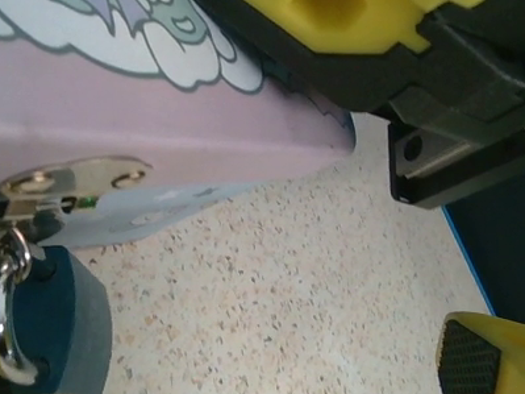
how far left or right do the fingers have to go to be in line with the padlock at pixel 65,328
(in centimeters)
left: 2.7

